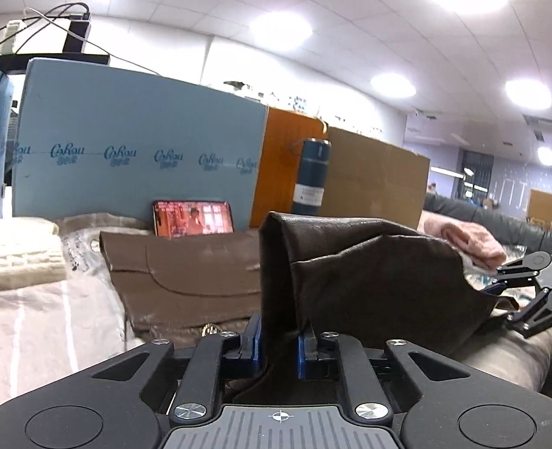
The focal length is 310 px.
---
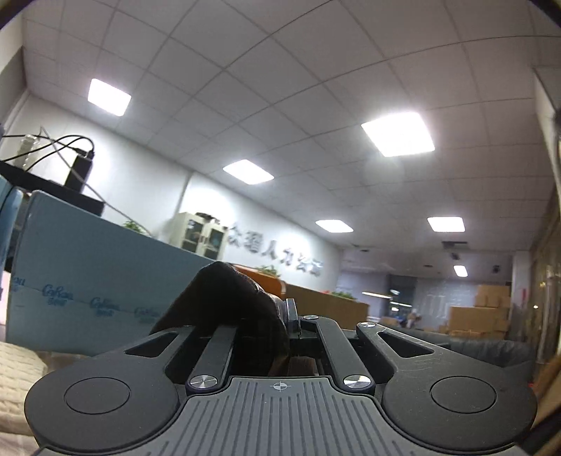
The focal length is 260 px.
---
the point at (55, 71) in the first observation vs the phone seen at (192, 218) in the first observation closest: The point at (55, 71) in the first observation
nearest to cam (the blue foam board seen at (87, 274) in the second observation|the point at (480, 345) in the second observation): The blue foam board seen at (87, 274) in the second observation
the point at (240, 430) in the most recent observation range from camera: 4.4 centimeters
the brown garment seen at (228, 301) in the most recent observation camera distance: 9.5 centimeters
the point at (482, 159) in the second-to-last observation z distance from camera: 515.7 centimeters
